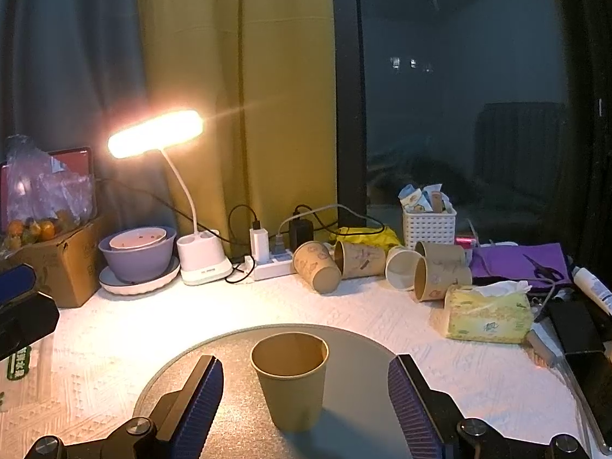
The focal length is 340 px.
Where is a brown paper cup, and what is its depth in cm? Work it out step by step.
Location: (289, 362)
Edge pixels: (258, 377), (324, 385)
Apparent span = √((324 - 258)² + (385 - 377)²) = 66 px
True span ≈ 5.7 cm
Distance from the camera = focal length · true span / apparent span = 340 · 5.7 / 66 = 29.4 cm
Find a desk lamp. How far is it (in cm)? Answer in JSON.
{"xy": [202, 256], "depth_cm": 65.2}
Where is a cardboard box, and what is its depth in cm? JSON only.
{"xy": [66, 263], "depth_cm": 48.4}
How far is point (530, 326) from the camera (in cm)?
36.3
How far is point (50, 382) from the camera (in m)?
0.341
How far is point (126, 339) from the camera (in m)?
0.448
